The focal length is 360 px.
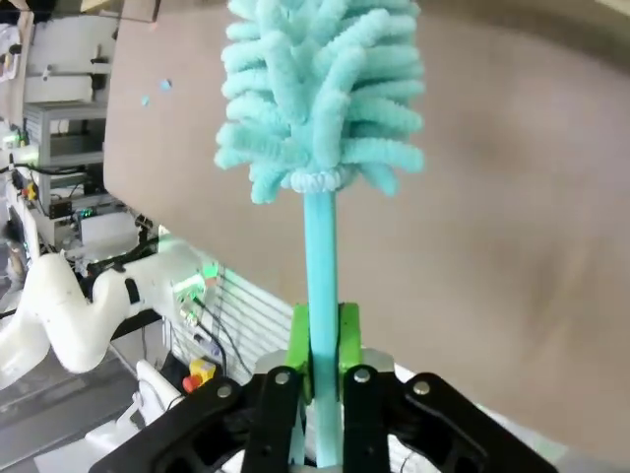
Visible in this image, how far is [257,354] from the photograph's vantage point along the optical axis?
0.804 m

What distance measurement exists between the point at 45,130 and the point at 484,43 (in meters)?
2.092

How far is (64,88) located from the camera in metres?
2.266

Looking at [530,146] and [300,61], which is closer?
[300,61]

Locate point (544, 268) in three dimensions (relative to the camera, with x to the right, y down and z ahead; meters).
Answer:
(0.241, 0.025, 0.316)

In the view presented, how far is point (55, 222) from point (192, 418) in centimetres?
244.5

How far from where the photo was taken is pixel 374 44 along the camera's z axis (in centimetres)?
9.6

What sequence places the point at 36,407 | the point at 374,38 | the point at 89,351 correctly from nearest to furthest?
the point at 374,38, the point at 89,351, the point at 36,407

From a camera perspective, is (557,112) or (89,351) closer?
(557,112)

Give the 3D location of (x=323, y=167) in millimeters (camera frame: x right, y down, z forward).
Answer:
(3, -22, 100)

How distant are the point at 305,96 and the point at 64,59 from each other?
3347mm

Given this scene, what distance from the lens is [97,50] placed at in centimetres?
230.3

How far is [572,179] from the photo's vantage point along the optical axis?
0.924 ft

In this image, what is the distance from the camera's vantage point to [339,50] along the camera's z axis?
0.092 metres

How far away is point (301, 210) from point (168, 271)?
0.452m

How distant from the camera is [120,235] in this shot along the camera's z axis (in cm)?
222.8

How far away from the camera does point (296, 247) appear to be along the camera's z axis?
0.487 m

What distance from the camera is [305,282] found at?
0.493m

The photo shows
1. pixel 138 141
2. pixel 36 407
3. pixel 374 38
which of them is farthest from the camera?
pixel 36 407

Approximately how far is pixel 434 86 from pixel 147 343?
304.6cm

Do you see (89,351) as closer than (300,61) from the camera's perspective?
No

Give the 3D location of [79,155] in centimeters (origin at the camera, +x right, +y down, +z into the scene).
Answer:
(-140.9, -53.4, 175.9)

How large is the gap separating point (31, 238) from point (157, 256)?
1.641 metres
